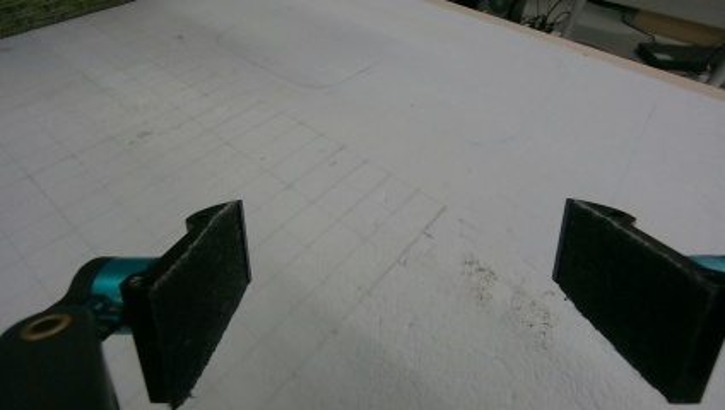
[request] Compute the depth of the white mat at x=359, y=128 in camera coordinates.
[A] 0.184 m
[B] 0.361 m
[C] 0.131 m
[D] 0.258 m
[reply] D
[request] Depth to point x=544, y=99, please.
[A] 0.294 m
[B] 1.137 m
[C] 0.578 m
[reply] A
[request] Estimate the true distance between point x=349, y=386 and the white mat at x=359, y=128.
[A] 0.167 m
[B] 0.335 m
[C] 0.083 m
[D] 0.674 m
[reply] A
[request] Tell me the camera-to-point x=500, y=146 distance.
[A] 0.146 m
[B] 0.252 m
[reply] B
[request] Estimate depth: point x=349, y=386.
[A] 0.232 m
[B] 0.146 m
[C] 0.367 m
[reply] B
